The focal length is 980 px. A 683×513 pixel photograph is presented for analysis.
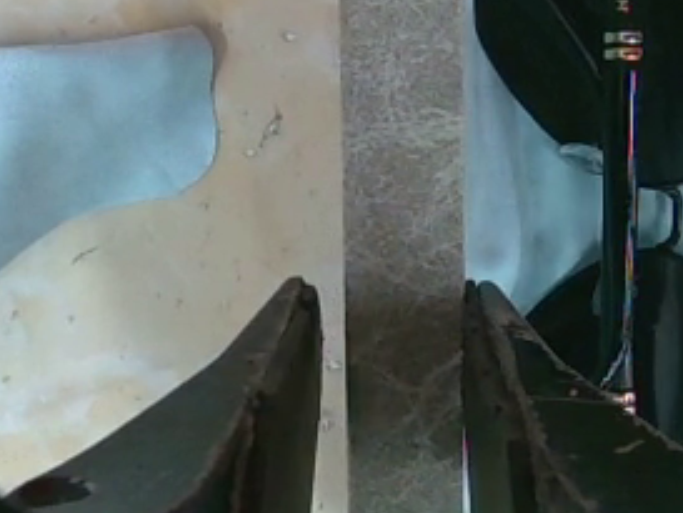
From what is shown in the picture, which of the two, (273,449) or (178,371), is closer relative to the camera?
(273,449)

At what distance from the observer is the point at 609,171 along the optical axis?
7.39 inches

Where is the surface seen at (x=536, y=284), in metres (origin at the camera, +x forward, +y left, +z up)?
(0.209, -0.042, -0.006)

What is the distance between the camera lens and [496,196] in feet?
0.669

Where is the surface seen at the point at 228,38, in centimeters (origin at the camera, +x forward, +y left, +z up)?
(20.4, 2.4, 4.6)

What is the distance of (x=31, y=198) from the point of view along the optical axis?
191mm

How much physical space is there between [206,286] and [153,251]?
0.044 ft

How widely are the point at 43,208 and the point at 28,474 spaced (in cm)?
6.0

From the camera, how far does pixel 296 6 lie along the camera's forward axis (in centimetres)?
20.4

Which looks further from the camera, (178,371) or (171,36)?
(178,371)

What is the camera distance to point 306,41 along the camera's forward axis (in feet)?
0.676

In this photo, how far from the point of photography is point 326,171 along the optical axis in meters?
0.212

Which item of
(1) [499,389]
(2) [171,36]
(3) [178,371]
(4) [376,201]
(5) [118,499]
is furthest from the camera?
(3) [178,371]

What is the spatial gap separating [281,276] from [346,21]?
3.69 inches

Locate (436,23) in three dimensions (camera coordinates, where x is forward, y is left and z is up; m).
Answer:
(0.128, -0.013, 0.031)

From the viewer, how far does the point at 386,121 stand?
0.429 ft

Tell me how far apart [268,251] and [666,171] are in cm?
8.5

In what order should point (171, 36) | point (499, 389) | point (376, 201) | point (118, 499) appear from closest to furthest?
point (118, 499) → point (499, 389) → point (376, 201) → point (171, 36)

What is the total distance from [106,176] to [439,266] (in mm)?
93

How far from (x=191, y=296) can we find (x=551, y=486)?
145 mm

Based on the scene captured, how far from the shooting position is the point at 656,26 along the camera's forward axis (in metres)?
0.179

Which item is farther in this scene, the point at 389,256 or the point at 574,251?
the point at 574,251

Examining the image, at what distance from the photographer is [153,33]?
193 millimetres
